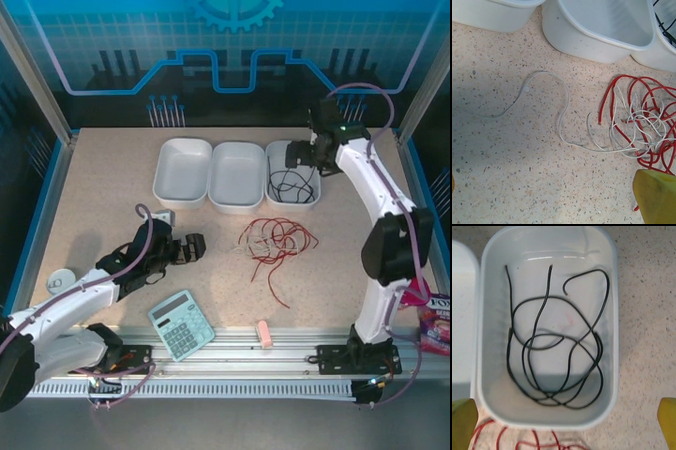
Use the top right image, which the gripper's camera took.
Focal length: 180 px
Q1. from the fingertips, is the tray located at x=670, y=62 under 80 cm away
A1. Yep.

